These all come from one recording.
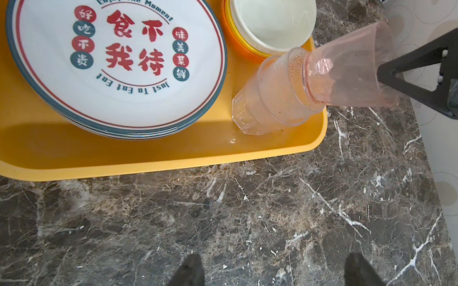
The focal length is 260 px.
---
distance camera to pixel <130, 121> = 28 centimetres
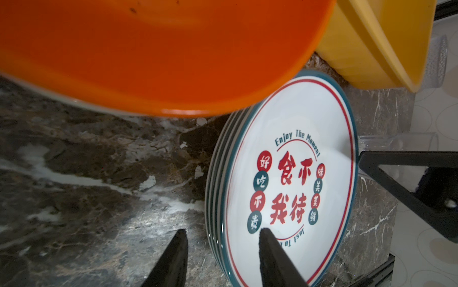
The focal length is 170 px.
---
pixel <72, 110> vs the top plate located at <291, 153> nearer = Pixel <72, 110>
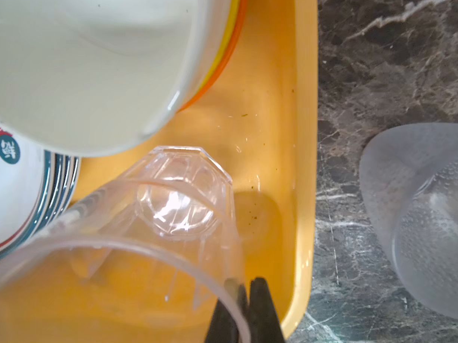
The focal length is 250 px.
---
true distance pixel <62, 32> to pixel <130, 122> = 6 centimetres
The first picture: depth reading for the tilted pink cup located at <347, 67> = 22 centimetres
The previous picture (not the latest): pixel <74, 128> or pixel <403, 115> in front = Pixel <74, 128>
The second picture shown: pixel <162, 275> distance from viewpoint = 6 centimetres
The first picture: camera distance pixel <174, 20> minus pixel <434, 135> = -27 centimetres
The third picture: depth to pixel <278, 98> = 16 centimetres
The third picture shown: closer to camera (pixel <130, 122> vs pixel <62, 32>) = Pixel <130, 122>
